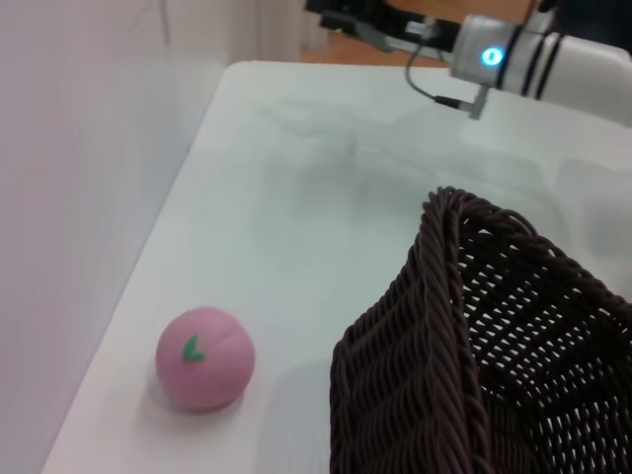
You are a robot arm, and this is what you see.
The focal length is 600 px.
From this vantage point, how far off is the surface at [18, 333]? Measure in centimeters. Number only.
35.8
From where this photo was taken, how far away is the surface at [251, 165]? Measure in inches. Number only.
25.2
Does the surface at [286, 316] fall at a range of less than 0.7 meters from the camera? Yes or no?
yes
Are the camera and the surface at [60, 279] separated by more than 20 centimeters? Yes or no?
yes
